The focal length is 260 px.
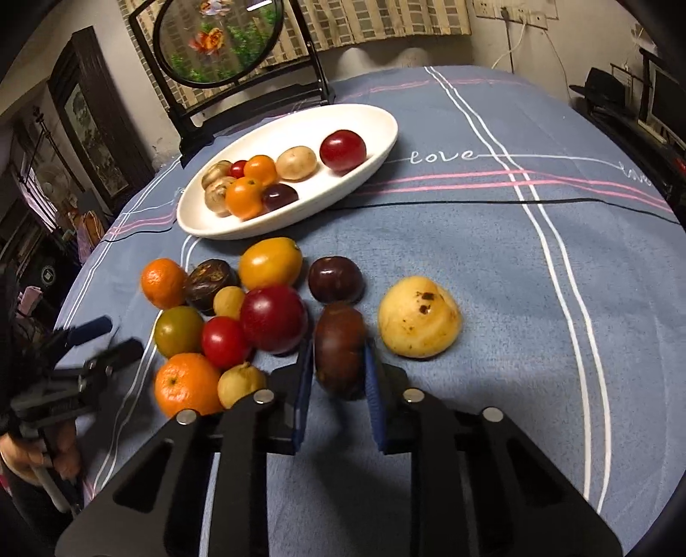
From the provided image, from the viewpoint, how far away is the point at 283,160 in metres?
0.236

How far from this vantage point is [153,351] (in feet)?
0.576

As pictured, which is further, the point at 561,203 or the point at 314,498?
the point at 561,203

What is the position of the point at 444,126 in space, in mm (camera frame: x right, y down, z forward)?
(120, -176, 248)

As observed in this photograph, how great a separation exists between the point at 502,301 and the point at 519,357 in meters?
0.033

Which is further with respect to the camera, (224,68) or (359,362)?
(224,68)

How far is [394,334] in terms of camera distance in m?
0.111

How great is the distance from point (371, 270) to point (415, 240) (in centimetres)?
3.6

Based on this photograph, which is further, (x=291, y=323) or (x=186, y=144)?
(x=186, y=144)

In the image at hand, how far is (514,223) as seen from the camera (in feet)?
0.486

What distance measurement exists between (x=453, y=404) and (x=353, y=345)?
0.055m

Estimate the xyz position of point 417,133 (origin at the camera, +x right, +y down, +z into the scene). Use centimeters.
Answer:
(8.7, -16.3, 25.3)

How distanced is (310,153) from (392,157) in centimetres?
8.1

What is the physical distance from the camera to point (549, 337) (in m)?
0.103

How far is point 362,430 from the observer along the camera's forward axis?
0.353ft

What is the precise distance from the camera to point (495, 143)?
0.668 ft

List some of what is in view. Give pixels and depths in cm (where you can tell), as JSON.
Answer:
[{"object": "blue striped cloth", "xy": [471, 265], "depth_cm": 14.2}, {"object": "dark brown fruit", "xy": [338, 342], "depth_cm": 10.6}, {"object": "white oval dish", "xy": [377, 141]}, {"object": "yellow pear", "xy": [419, 316], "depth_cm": 10.5}]

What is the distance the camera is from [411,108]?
30.2cm
